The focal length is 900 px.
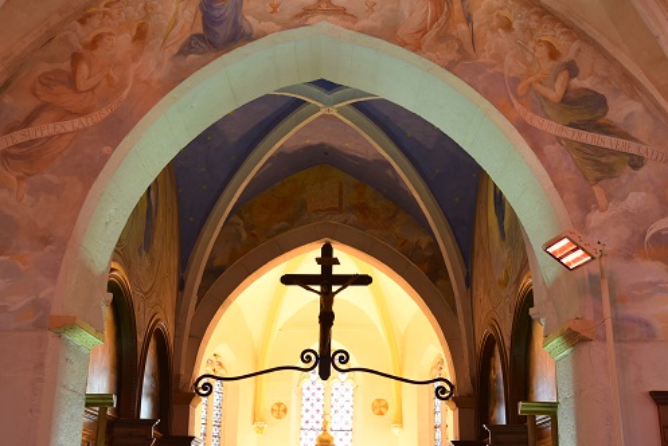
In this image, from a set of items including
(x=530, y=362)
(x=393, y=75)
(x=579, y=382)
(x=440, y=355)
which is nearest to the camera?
(x=579, y=382)

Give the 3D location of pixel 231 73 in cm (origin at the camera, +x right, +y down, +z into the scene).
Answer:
(-81, -119, 708)

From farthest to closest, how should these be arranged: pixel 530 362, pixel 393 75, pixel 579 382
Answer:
pixel 530 362
pixel 393 75
pixel 579 382

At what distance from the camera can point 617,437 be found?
18.6 ft

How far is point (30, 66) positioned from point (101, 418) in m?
2.90

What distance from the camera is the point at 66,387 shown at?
20.3 feet

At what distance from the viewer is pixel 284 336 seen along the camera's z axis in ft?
67.7

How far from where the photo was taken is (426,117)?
296 inches

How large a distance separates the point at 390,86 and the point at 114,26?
7.43ft

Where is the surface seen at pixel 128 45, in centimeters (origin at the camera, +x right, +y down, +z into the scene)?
(-160, -138, 691)

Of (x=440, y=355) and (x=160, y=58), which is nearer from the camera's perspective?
(x=160, y=58)

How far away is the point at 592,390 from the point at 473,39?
9.29 feet

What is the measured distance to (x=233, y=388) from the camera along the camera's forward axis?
63.8 ft

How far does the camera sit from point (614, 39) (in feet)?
22.2

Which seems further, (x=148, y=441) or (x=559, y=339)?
(x=148, y=441)

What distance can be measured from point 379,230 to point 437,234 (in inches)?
48.6

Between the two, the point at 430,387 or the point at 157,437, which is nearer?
the point at 157,437

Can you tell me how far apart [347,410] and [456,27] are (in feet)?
48.6

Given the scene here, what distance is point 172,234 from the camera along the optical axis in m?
11.9

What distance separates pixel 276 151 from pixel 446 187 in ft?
7.86

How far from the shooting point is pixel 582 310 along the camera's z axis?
6055 millimetres

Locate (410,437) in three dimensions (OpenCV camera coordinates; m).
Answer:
(1.63, 4.56, 19.19)

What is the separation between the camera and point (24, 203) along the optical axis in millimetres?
6391
